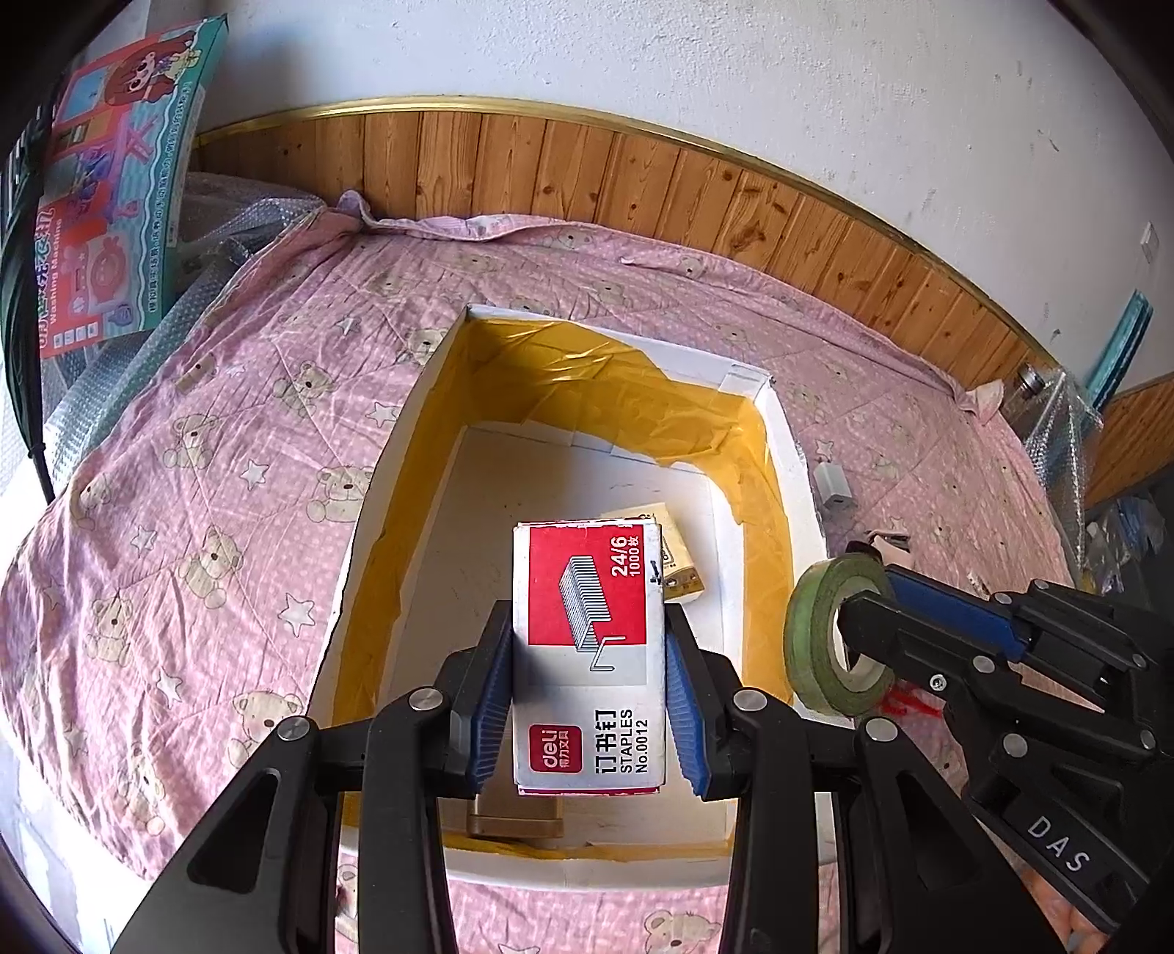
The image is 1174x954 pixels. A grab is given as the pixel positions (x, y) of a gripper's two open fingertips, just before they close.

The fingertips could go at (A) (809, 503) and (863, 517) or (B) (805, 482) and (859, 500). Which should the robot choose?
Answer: B

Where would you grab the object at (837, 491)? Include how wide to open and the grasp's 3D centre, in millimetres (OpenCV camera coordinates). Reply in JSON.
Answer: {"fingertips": [[801, 475], [858, 498]], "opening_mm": 77, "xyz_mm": [250, -11, 416]}

